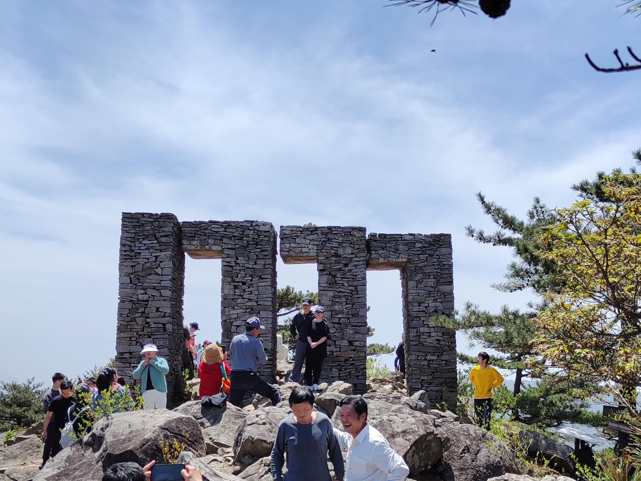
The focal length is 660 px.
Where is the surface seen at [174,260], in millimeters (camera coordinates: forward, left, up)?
(13581, 2984, -457)

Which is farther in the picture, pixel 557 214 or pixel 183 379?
pixel 183 379

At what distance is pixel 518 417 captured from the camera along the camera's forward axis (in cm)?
1381

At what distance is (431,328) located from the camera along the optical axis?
1390 centimetres

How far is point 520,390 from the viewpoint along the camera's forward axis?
14.9m

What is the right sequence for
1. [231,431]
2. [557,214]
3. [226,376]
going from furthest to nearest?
[226,376] → [231,431] → [557,214]

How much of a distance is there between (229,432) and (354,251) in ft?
18.8

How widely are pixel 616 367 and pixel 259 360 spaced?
527 cm

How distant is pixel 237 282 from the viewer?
13.5m

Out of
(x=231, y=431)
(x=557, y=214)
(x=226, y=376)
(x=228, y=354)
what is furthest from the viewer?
(x=228, y=354)

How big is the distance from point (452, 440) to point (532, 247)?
18.7 feet

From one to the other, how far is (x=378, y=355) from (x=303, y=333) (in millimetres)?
7977

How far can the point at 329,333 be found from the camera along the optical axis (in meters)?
12.5

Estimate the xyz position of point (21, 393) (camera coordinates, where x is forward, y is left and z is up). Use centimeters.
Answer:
(2160, 994, -515)

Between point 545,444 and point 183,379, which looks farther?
point 183,379

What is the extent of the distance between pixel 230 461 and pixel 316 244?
6.49m

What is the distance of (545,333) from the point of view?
26.9 ft

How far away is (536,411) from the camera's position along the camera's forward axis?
45.1 feet

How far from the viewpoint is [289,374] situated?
13486 millimetres

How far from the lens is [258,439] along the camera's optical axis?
7.46 metres

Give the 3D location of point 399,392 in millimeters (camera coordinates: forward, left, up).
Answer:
(14037, -1728, -3335)

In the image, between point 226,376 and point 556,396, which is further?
point 556,396

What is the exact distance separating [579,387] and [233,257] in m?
7.28
